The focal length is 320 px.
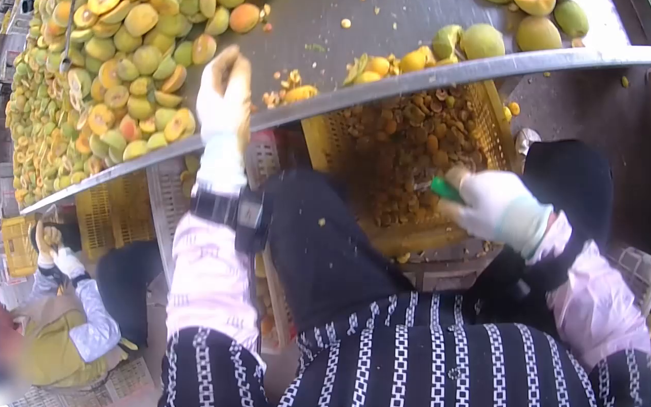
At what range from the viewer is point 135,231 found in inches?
42.94

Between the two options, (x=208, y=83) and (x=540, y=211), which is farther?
(x=208, y=83)

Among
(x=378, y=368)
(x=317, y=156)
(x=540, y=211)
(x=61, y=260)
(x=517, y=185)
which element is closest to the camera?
(x=378, y=368)

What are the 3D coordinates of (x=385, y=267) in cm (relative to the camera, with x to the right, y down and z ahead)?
(9.1, 9.6, 46.2)

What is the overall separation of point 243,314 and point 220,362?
0.071 meters

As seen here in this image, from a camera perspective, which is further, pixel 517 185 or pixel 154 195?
pixel 154 195

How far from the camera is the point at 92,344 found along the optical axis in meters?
0.640

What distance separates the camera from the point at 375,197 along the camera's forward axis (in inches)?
31.55

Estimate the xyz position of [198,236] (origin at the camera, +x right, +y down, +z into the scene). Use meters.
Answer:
(-0.134, 0.035, 0.313)

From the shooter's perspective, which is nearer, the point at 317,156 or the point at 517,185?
the point at 517,185

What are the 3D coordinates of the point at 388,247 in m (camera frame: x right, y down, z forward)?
(0.109, 0.075, 0.532)

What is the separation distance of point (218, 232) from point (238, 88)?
16.3 centimetres

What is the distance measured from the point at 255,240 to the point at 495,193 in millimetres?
260

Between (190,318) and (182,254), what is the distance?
7.3cm

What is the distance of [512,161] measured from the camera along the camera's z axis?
0.444 m

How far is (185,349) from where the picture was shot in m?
0.243

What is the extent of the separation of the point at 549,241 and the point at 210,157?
1.221 feet

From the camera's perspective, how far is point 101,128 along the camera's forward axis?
50.6cm

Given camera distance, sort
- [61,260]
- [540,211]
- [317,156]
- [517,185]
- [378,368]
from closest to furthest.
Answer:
[378,368]
[540,211]
[517,185]
[317,156]
[61,260]

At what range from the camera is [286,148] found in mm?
783

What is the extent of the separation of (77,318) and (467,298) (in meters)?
1.030

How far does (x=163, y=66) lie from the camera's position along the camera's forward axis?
48.2 centimetres

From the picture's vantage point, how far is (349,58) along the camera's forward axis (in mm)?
405
